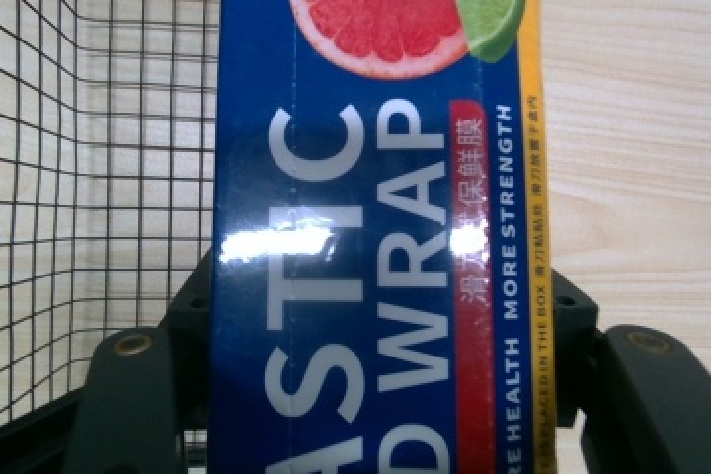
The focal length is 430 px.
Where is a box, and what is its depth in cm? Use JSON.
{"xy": [384, 356], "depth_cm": 6.7}
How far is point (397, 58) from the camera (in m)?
0.071
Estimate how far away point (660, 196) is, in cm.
21.3
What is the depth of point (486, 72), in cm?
7.1
